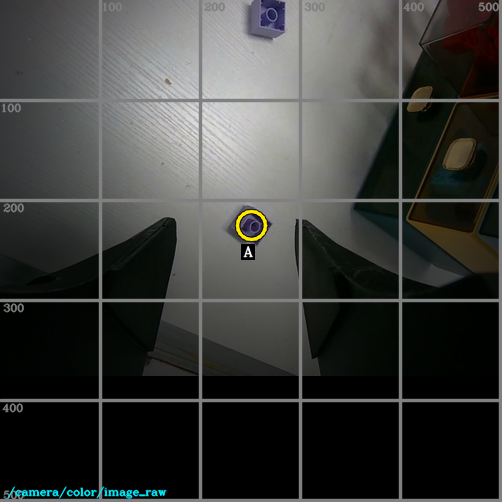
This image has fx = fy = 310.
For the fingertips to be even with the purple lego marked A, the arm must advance 4.0 in.
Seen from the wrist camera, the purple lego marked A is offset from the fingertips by 0.4 in right.
